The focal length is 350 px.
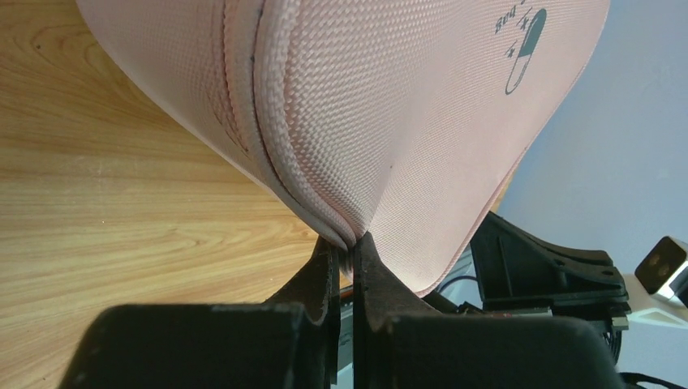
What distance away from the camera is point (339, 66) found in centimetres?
8.6

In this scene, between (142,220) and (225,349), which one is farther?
(142,220)

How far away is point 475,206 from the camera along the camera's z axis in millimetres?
227

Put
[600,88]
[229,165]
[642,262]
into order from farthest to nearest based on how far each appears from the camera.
[600,88] → [642,262] → [229,165]

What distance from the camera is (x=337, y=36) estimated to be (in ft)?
0.269

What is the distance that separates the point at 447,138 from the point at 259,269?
0.157m

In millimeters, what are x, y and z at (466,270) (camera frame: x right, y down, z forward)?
(247, 154, 742)

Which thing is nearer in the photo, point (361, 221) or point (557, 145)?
point (361, 221)

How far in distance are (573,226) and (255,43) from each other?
760 millimetres

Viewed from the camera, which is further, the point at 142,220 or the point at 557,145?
the point at 557,145

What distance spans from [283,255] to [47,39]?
179 mm

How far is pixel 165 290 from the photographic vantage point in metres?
0.191

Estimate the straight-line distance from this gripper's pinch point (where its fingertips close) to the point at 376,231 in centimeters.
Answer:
1.3

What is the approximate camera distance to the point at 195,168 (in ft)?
0.564

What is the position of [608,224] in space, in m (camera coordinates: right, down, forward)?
(0.477, 0.049, 0.643)

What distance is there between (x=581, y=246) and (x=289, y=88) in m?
0.756

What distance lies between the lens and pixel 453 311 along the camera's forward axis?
0.505m

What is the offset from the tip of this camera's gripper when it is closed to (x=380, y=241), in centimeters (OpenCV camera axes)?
(1.4, 0.2, 0.5)

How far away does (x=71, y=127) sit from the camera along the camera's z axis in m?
0.127

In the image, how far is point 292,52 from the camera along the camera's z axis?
7.4 centimetres

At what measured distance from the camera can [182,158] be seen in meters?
0.164

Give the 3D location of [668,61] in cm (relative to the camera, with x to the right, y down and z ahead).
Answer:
(53.7, -23.2, 58.7)

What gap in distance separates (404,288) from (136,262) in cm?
14.5

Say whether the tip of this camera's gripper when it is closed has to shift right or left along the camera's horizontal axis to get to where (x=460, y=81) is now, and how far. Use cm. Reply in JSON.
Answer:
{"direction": "right", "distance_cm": 4.5}

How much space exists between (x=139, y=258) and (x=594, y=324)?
301 millimetres

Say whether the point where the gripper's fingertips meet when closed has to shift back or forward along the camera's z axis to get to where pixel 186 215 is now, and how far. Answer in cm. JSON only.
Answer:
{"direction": "forward", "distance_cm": 3.0}

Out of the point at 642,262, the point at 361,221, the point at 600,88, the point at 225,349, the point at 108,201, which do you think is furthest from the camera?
the point at 600,88
